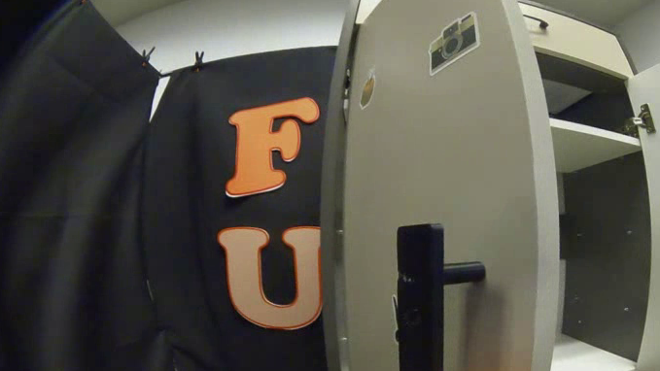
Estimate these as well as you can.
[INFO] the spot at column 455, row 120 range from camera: 0.13 metres
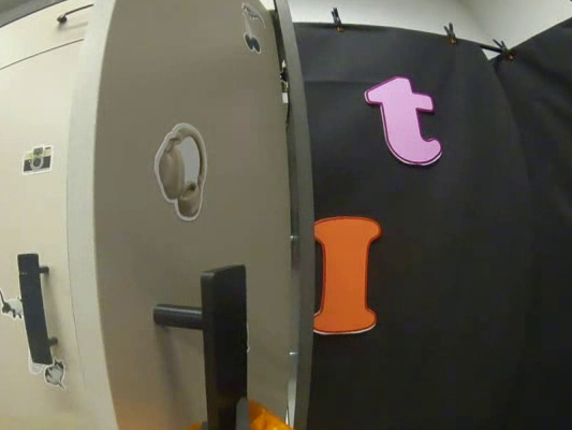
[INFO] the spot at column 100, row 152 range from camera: 0.09 metres
